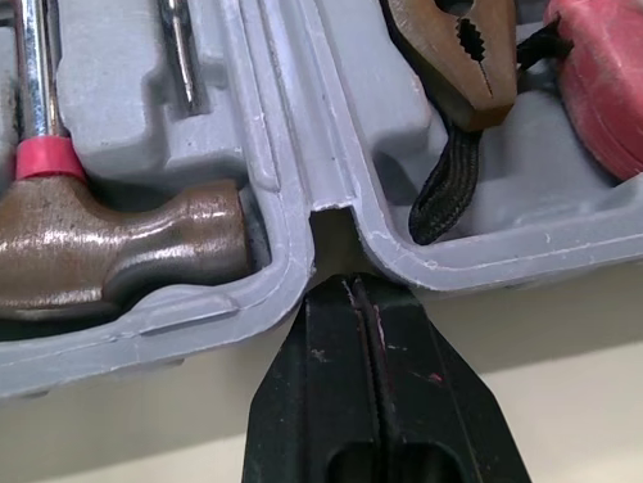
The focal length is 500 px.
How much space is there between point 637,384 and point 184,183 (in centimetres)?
9.9

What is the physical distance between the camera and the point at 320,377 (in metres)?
0.064

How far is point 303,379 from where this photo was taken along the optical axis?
0.216 ft

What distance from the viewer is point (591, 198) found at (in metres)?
0.101

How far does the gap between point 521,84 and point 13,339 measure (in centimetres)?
11.7

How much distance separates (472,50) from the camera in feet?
0.351

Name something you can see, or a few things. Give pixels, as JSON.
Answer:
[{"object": "matching notch", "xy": [335, 234]}]

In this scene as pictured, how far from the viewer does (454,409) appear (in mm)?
62

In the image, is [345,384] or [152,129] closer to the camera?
[345,384]

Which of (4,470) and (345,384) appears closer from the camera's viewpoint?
(345,384)

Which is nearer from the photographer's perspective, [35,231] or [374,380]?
[374,380]

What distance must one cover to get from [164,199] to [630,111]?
94 mm

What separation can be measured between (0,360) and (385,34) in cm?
9.6

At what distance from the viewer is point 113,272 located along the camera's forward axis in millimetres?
87

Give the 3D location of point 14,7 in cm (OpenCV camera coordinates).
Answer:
(-6.9, -5.3, 11.1)

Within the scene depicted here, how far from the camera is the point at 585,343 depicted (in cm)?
10.1

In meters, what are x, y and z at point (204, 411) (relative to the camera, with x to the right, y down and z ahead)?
(-0.023, 0.033, 0.097)

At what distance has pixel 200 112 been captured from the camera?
0.103 meters
